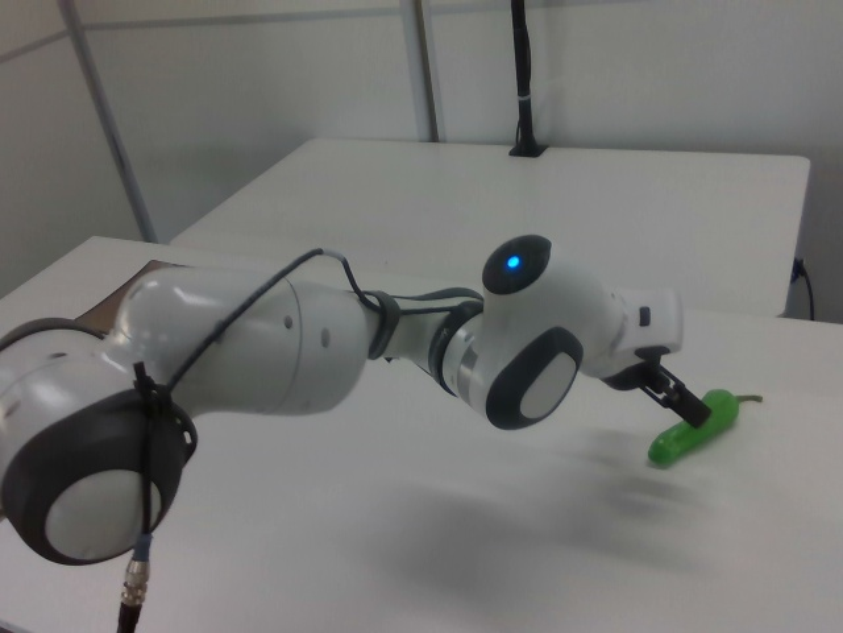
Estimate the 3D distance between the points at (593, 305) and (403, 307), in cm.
18.0
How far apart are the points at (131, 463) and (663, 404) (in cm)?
59.4
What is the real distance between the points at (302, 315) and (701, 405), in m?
0.482
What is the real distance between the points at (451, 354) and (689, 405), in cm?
27.3
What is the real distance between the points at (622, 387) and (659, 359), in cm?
4.9
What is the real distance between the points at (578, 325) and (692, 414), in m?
0.218
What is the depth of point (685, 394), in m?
0.840
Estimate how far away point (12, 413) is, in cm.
51.1
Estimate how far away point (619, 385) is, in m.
0.853
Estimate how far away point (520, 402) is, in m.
0.730
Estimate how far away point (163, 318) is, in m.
0.536
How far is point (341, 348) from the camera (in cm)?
59.8
